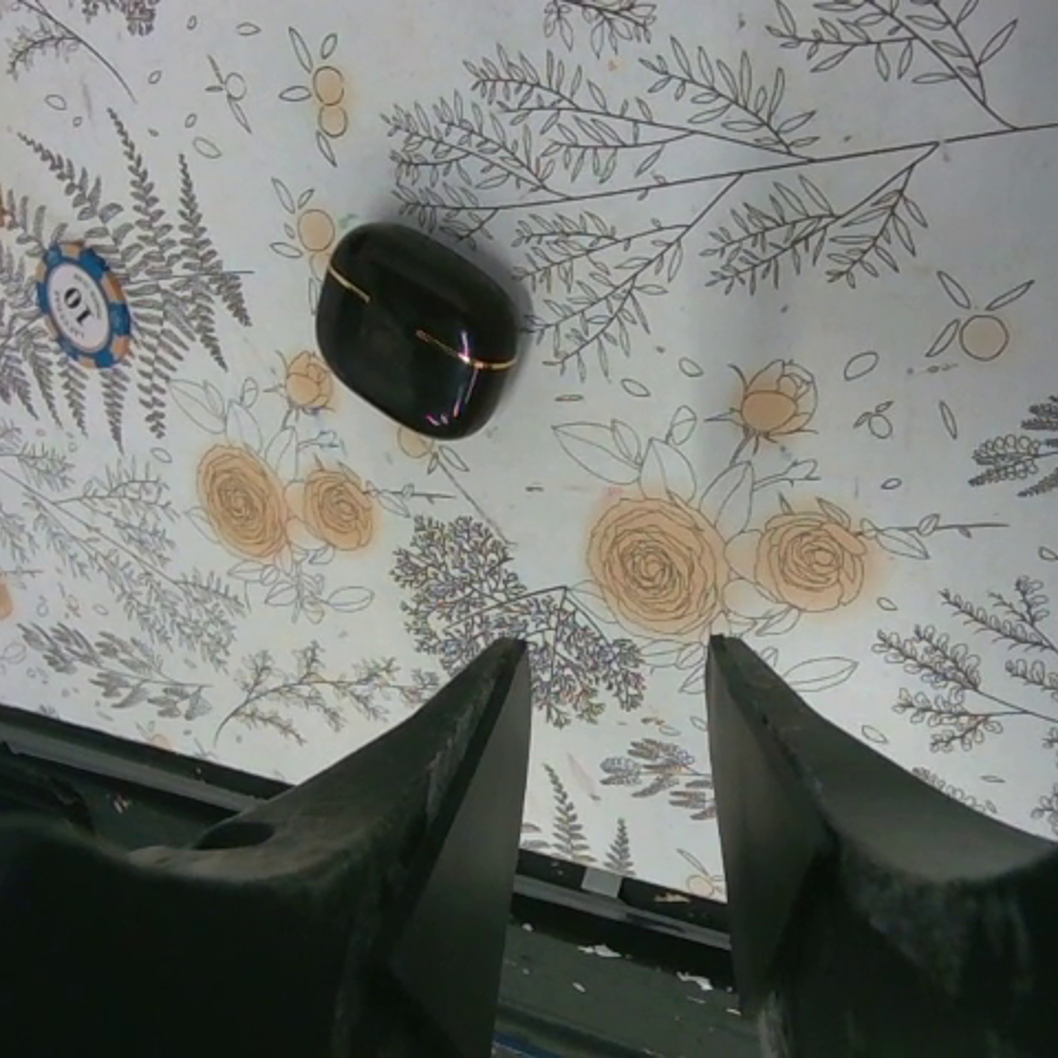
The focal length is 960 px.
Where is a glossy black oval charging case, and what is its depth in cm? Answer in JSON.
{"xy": [415, 318], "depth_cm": 22.4}
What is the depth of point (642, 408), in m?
0.233
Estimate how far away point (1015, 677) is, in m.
0.218
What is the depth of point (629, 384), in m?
0.232
